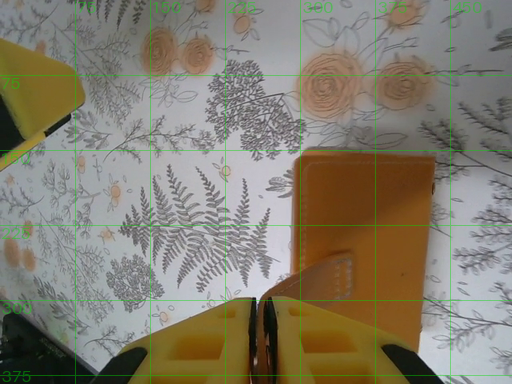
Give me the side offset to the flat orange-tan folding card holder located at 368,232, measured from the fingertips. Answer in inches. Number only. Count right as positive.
2.0
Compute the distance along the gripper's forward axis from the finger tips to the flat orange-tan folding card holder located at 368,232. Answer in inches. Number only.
2.2
